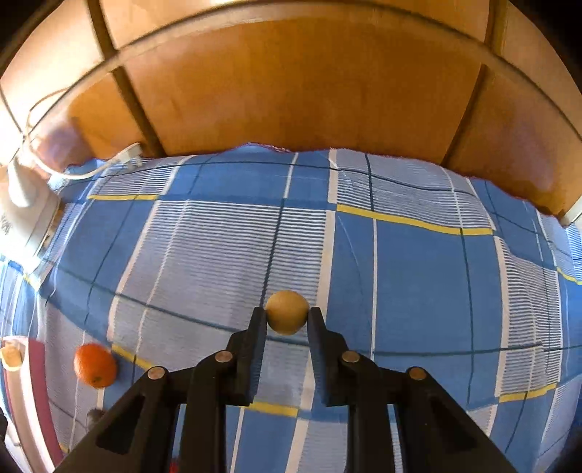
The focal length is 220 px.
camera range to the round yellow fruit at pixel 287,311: 113 mm
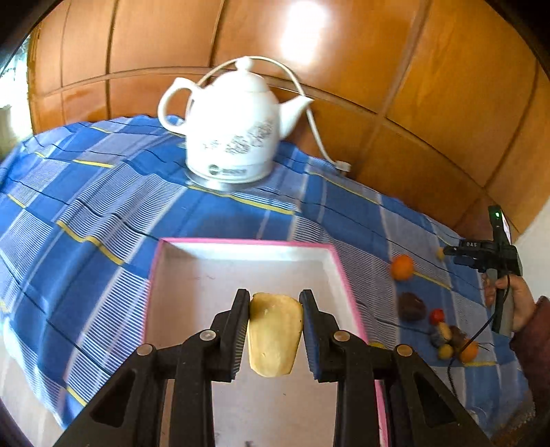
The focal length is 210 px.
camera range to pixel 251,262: 228 mm
